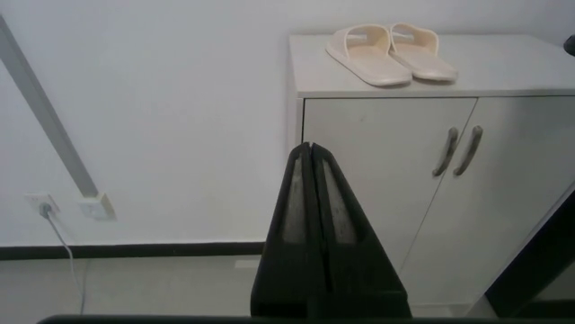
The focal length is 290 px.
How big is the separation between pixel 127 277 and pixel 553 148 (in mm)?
990

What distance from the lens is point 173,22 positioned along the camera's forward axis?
50.2 cm

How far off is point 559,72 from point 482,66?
10.5 cm

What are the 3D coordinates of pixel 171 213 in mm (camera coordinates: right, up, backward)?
(-300, -125, -771)

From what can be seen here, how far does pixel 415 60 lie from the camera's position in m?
0.38

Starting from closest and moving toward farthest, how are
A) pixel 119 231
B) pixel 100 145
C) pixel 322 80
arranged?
pixel 322 80 → pixel 100 145 → pixel 119 231

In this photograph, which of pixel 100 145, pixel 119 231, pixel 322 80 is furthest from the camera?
pixel 119 231

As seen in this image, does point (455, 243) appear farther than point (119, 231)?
No

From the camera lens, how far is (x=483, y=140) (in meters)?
0.40

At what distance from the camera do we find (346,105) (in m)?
0.34

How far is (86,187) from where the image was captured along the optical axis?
0.69 metres

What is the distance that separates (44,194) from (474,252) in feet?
3.21

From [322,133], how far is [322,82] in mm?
62

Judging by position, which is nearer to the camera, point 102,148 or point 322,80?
point 322,80

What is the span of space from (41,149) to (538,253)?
1.12m

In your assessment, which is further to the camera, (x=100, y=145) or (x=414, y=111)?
(x=100, y=145)

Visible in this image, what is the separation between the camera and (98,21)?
1.618 feet

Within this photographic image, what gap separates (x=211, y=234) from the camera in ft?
2.72

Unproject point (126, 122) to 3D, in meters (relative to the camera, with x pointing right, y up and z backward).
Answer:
(-0.330, 0.091, -0.605)

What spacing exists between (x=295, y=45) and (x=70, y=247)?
0.83 metres

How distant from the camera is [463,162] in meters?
0.41

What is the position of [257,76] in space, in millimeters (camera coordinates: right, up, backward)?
(-53, 174, -565)

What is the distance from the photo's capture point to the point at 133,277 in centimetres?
82.4
